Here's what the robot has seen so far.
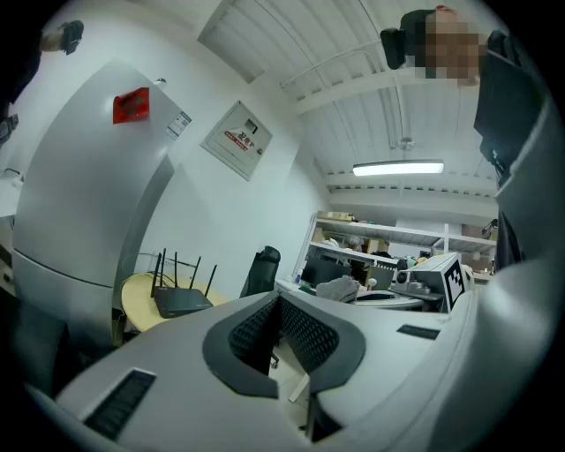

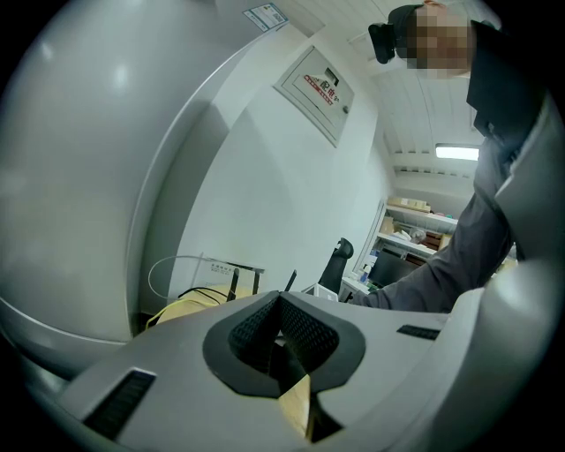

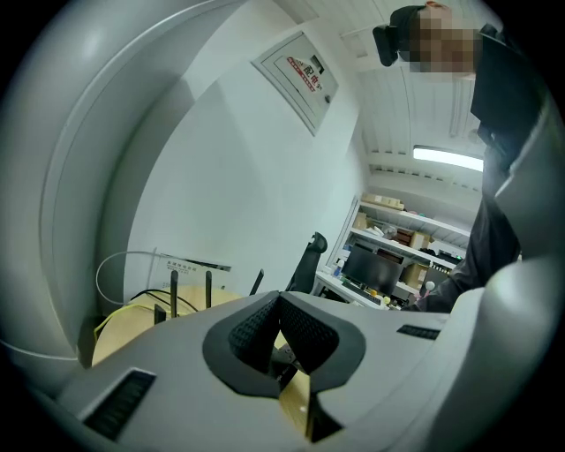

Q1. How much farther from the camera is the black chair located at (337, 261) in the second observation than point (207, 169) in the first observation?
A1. 314 millimeters

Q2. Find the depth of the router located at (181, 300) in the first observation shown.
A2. approx. 459 millimeters

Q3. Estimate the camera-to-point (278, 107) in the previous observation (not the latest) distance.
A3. approx. 483 millimeters

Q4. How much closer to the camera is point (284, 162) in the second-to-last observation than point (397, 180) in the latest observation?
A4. 1480 millimeters

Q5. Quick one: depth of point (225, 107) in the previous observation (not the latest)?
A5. approx. 519 millimeters

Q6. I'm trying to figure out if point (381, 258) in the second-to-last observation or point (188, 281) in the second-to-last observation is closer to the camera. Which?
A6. point (188, 281) in the second-to-last observation

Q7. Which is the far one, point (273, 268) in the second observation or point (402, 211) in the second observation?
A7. point (402, 211) in the second observation

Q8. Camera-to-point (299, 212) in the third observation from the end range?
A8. approx. 2147 millimeters

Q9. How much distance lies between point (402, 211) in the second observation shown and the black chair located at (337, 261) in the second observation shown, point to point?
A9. approx. 1336 millimeters

